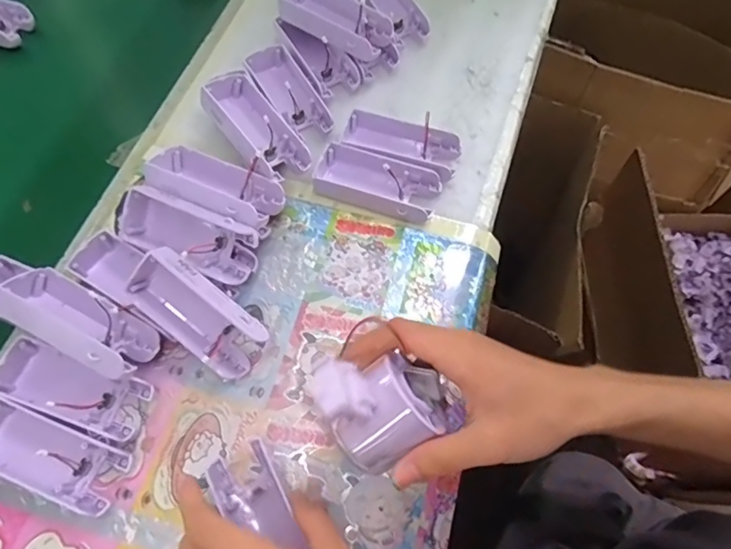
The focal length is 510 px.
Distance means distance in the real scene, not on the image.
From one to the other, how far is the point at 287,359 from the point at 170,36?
47.0cm

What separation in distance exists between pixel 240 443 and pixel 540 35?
0.508 meters

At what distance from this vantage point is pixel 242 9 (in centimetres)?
55.6

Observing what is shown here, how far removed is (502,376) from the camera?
0.977 feet

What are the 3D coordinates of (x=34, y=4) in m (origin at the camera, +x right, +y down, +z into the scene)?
(-0.369, -0.301, 0.565)

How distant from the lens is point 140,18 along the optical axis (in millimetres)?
618

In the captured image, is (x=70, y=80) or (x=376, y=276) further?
(x=70, y=80)

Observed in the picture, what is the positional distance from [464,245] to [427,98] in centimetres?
17.1

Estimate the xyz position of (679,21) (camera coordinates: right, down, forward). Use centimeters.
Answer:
(60.2, -48.5, 97.1)

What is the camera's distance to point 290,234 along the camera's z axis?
446mm

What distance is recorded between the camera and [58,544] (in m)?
0.345

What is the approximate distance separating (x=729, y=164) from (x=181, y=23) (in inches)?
31.64

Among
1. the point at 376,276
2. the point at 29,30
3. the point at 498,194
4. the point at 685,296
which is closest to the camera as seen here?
the point at 376,276

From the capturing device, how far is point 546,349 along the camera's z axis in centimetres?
64.4

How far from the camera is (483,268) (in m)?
0.448

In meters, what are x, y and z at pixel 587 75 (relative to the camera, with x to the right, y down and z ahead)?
(0.326, -0.293, 0.744)

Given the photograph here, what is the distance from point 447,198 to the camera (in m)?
0.467

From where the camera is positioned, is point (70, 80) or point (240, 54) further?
point (70, 80)

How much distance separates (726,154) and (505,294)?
42.9 centimetres

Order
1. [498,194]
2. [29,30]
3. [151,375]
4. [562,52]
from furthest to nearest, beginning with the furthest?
[562,52] → [29,30] → [498,194] → [151,375]

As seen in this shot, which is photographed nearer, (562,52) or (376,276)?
(376,276)

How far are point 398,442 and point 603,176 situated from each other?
723 mm

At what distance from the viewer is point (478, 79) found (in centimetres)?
52.6
